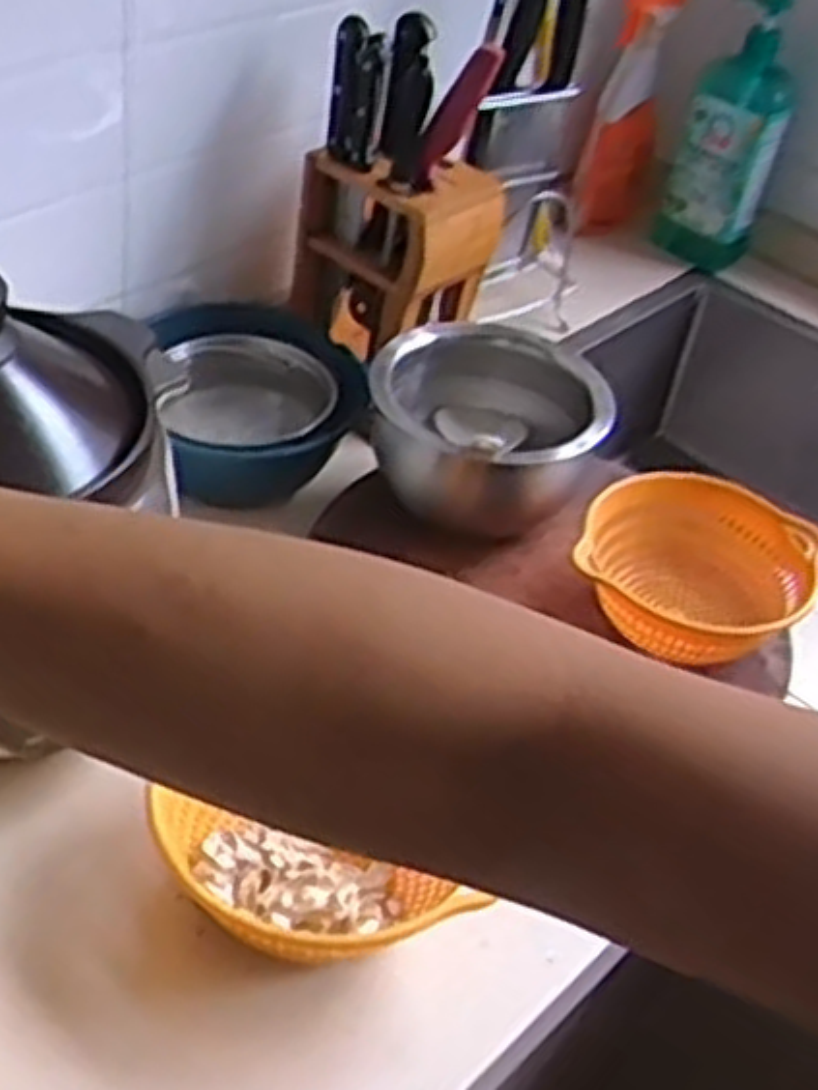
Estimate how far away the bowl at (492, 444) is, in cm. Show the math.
Edge pixels: (371, 422), (615, 422)
Physical span ≈ 18.7 cm
Apparent span = 615 - 371 = 244 px
Focal length ≈ 1290 px
Depth = focal length · physical span / apparent span = 1290 · 18.7 / 244 = 98.9 cm
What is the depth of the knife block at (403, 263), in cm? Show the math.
Edge pixels: (294, 250), (496, 250)
Physical span ≈ 17.2 cm
Apparent span = 496 - 294 = 202 px
Depth = focal length · physical span / apparent span = 1290 · 17.2 / 202 = 109.8 cm
